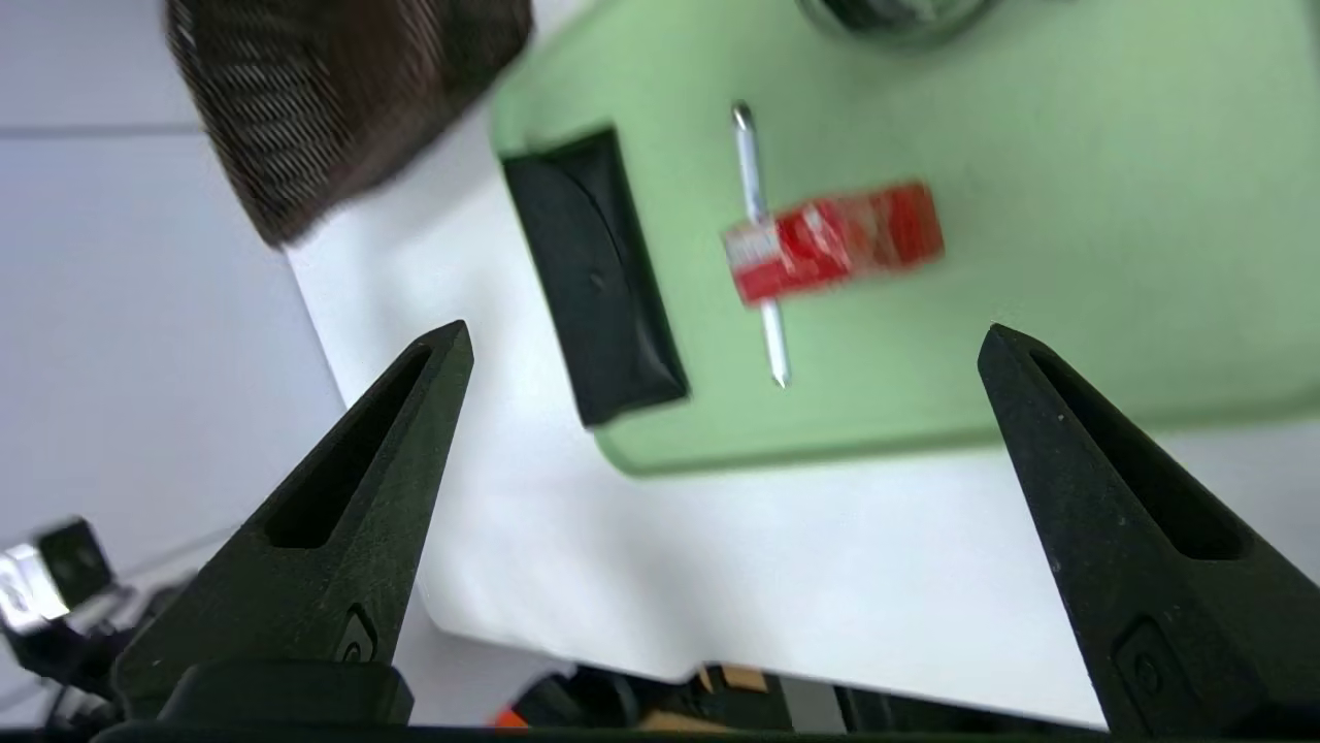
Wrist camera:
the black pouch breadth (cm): 6
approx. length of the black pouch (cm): 16
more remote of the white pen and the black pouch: black pouch
